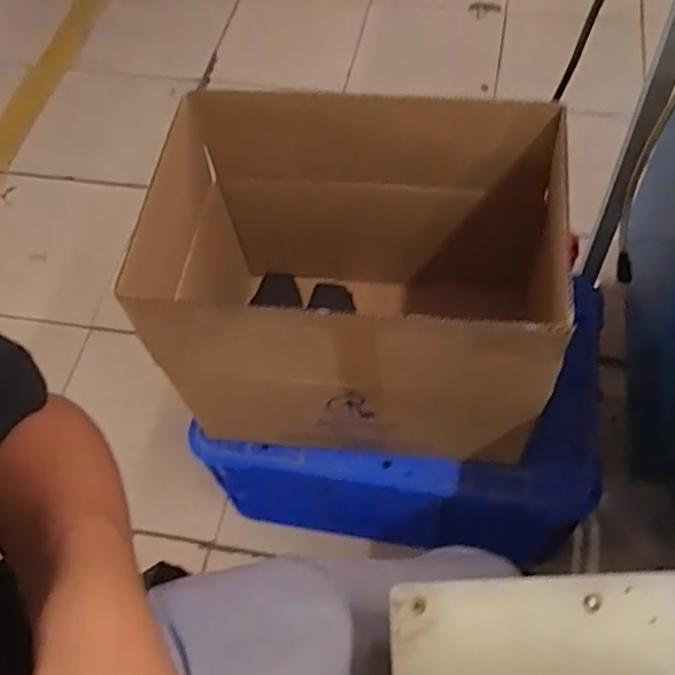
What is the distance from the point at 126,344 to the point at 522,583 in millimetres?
1156

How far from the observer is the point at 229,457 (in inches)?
37.39

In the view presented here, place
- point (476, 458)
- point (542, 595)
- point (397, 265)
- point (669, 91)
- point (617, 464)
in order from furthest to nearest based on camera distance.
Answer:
point (617, 464), point (397, 265), point (476, 458), point (669, 91), point (542, 595)

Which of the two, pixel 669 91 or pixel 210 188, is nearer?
pixel 669 91

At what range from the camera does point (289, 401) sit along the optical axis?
2.589 ft

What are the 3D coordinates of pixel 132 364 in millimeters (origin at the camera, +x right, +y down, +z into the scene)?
(-443, 59, 1461)

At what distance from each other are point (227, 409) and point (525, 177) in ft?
1.56

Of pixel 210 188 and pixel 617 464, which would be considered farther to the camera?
pixel 617 464

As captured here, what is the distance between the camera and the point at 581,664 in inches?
17.17

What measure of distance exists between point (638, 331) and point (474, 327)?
73.6 cm

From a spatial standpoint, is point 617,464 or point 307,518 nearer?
point 307,518

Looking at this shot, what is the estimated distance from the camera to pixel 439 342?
2.051ft

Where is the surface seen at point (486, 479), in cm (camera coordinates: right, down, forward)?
(20.2, 19.2, 88.3)

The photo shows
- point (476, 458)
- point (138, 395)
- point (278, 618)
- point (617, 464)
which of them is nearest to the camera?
point (278, 618)

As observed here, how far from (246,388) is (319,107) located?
1.094ft

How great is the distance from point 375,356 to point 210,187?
38.0 cm

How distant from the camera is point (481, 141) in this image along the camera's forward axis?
30.69 inches

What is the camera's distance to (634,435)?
113.4 cm

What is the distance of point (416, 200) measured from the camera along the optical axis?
894 millimetres

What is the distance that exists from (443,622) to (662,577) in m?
0.16

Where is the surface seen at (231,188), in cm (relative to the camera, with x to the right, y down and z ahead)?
(-14.2, -20.0, 90.1)

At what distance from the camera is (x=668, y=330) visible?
113.5 cm

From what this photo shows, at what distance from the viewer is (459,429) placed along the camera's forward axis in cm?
80.9
